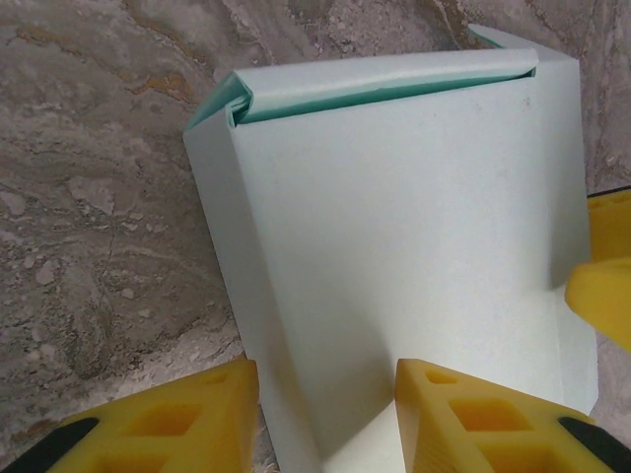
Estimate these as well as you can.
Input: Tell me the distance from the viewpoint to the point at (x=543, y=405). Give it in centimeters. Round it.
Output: 7
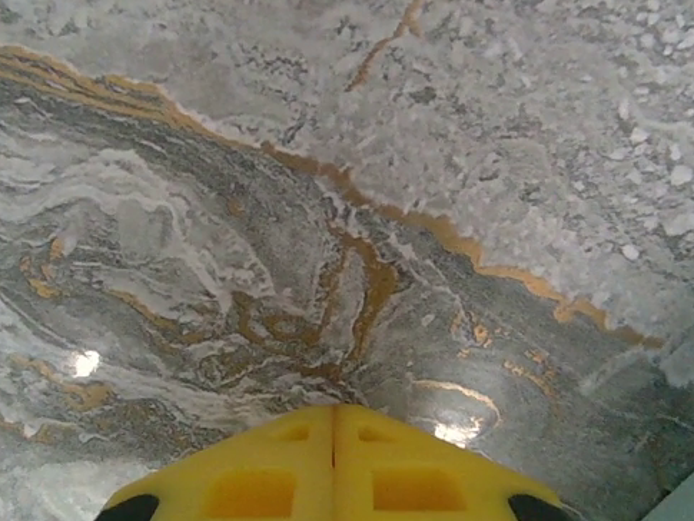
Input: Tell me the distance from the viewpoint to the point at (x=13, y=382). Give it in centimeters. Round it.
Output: 9
